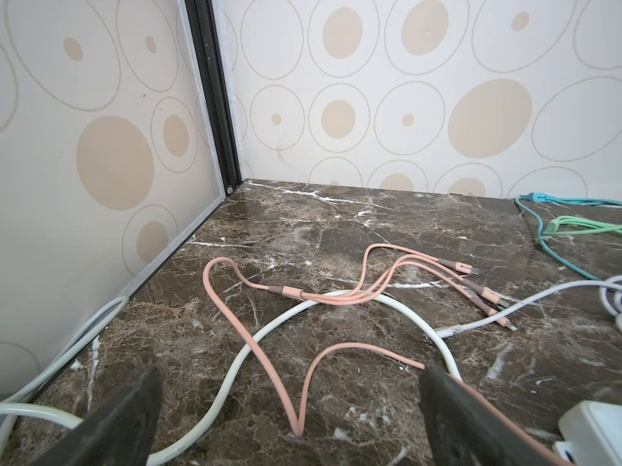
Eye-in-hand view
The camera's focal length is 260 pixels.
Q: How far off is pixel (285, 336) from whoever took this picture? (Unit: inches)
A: 9 inches
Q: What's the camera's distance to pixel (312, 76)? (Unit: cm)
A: 43 centimetres
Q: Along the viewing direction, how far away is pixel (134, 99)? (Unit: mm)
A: 317 millimetres
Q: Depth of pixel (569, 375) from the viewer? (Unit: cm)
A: 21 centimetres
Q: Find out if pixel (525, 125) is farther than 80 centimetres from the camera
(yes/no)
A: no
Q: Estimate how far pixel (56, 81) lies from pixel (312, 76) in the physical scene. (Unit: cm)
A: 33 centimetres
